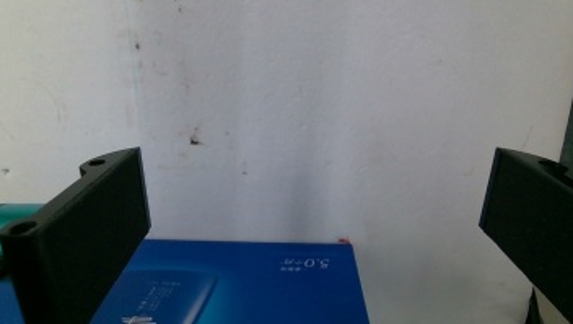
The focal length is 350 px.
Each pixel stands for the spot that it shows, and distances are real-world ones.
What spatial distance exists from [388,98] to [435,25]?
0.055m

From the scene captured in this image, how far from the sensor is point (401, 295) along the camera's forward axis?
0.951ft

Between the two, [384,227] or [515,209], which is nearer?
[515,209]

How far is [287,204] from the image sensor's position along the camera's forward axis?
0.889ft

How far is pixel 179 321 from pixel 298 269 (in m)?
0.084

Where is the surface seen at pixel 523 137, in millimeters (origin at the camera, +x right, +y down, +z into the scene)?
(166, -17, 247)

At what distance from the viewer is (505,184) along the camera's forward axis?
0.299 feet

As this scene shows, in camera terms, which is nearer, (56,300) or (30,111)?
(56,300)

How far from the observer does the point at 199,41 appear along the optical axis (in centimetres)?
23.9

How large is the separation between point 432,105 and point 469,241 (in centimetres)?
11.2

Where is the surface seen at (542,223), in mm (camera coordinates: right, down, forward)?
(57, 14, 79)

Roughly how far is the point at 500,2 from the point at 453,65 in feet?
0.153

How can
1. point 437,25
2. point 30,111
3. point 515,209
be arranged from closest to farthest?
point 515,209 < point 437,25 < point 30,111

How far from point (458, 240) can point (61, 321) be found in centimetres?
27.3

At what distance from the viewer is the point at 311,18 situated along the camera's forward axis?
23.1cm

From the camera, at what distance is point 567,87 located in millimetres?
236

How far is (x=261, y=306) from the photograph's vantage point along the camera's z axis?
21.0 cm

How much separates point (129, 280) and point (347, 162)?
0.170m

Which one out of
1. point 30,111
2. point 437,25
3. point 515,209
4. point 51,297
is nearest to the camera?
point 51,297

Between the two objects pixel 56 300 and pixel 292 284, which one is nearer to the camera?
pixel 56 300

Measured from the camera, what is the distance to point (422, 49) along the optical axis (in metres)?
0.233

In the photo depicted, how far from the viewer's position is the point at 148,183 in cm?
27.2

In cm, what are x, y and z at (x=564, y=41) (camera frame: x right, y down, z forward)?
(18.0, -7.8, 22.7)
